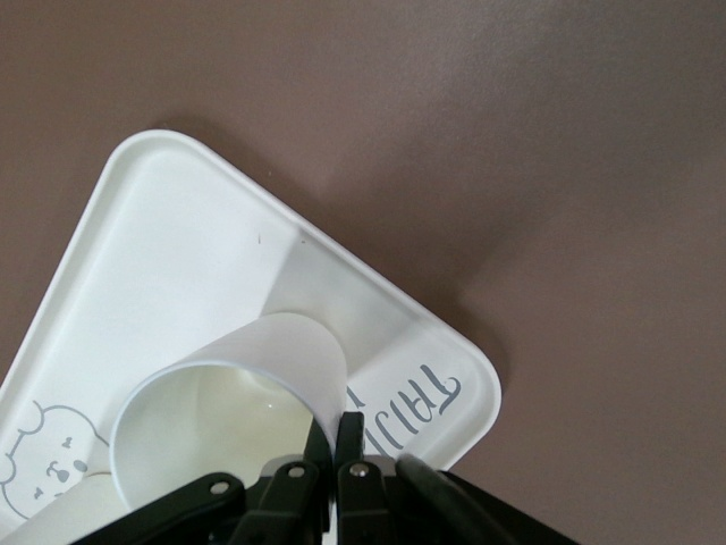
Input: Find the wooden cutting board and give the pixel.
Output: I can't see the wooden cutting board here.
Input: Can you see the tray?
Output: Yes.
Input: Give me the range from the camera to the cup at (227, 392). [inches]
Output: The cup at (227, 392) sits about 7.8 inches away.
